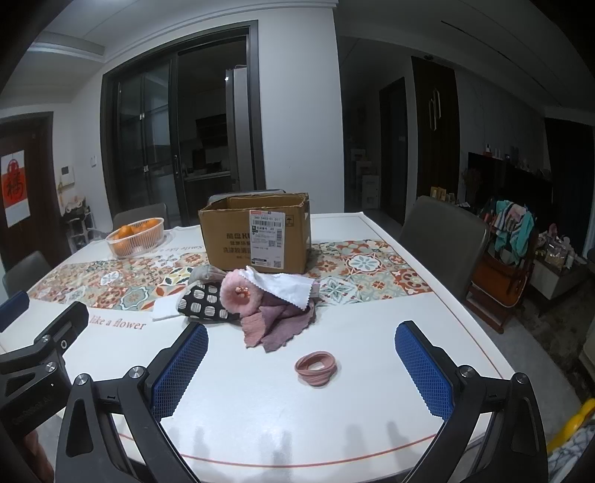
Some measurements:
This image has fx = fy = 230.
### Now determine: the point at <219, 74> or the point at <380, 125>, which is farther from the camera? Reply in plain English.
It would be the point at <380, 125>.

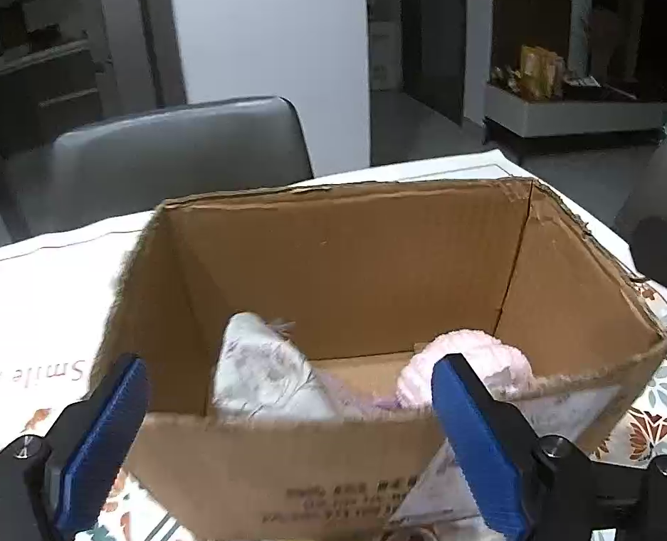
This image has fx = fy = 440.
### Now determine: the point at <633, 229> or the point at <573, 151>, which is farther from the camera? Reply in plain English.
It would be the point at <573, 151>.

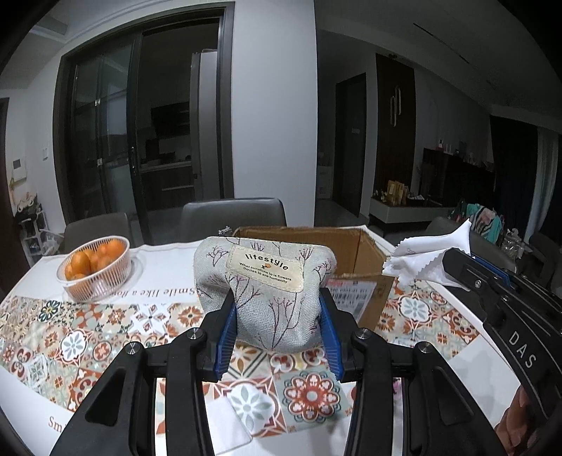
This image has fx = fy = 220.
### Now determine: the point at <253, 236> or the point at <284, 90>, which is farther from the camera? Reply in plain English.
It would be the point at <284, 90>.

